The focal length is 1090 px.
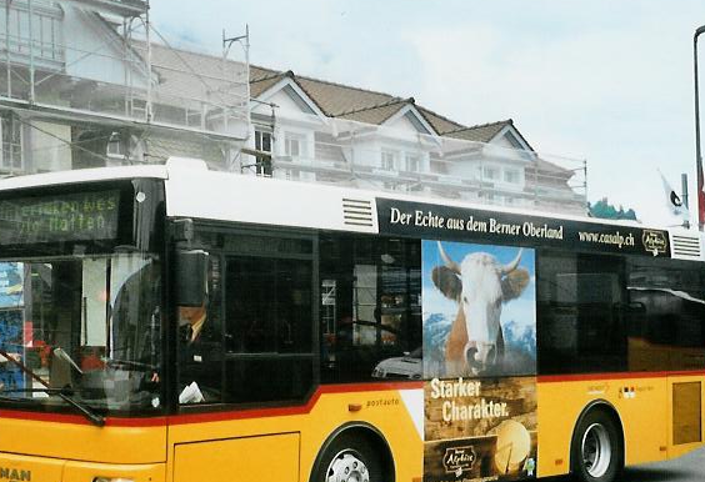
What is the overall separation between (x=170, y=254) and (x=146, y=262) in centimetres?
18

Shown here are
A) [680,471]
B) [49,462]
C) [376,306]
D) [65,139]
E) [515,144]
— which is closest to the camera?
[49,462]

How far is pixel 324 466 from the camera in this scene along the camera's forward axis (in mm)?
8907

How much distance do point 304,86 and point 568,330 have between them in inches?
1476

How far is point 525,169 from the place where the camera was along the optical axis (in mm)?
42431

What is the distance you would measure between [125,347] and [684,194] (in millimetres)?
26813

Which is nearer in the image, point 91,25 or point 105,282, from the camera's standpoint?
point 105,282

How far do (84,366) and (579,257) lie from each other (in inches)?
237

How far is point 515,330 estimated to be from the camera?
432 inches

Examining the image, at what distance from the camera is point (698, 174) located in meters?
25.2

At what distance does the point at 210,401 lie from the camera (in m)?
8.08

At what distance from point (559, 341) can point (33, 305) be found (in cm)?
565

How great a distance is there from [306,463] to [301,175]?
27344mm

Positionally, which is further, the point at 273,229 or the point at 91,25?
the point at 91,25

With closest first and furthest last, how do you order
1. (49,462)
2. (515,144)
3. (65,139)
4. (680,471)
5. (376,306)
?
(49,462)
(376,306)
(680,471)
(65,139)
(515,144)

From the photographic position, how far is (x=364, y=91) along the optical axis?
2004 inches

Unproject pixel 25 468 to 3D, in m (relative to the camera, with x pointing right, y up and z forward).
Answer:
(-2.42, -1.69, 7.98)

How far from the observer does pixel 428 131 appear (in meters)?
48.5

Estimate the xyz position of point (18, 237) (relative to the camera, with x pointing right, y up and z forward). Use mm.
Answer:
(-2613, 24, 8507)

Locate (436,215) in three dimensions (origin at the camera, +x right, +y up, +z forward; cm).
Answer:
(80, 24, 1036)

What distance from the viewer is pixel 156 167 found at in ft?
26.4

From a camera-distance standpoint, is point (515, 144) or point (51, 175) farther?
point (515, 144)

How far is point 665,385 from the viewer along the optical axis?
42.8 feet
